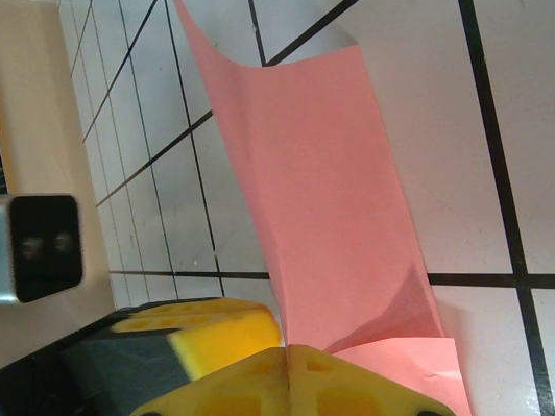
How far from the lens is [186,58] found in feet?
0.88

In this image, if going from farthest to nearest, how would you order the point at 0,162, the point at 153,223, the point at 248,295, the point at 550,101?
the point at 0,162
the point at 153,223
the point at 248,295
the point at 550,101

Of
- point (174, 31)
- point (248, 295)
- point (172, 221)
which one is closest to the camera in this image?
point (248, 295)

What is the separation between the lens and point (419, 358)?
128 mm

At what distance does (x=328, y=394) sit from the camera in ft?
0.23

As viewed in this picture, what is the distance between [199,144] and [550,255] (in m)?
0.21

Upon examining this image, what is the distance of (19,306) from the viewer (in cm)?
16.6

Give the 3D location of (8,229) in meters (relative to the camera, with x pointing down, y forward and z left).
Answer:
(0.008, 0.150, 0.098)

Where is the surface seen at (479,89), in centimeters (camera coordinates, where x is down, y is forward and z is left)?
(-3.3, 11.3, -5.5)

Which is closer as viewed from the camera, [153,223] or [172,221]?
[172,221]

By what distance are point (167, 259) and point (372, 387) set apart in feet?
1.05

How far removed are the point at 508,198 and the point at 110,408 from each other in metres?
0.15

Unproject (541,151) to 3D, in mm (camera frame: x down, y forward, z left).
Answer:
(-14, 102, -66)

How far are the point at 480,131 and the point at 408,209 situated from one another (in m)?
0.03

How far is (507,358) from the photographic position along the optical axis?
0.12 m

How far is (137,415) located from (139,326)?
100 mm

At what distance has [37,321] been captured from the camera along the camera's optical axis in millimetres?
172

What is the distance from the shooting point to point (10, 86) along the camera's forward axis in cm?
63.8

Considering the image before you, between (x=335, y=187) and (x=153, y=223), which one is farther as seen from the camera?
(x=153, y=223)

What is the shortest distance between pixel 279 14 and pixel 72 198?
0.399 ft

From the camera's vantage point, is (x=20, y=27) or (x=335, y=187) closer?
(x=335, y=187)

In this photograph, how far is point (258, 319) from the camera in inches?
6.05

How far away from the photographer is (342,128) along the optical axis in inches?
5.51
